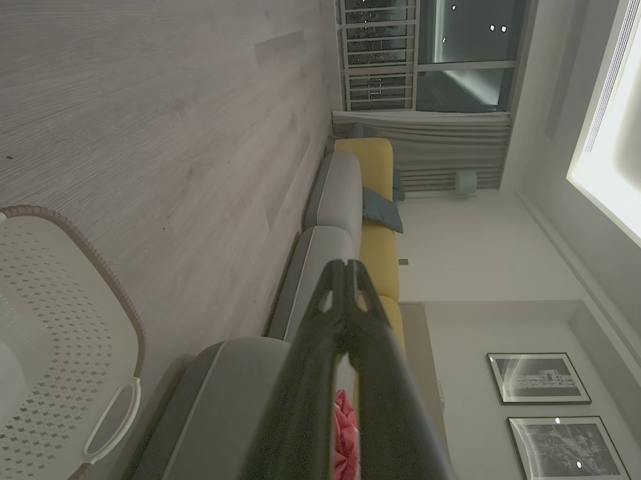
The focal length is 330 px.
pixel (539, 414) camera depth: 7.9 feet
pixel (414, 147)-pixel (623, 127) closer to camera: pixel (623, 127)
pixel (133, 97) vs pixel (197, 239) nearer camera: pixel (133, 97)
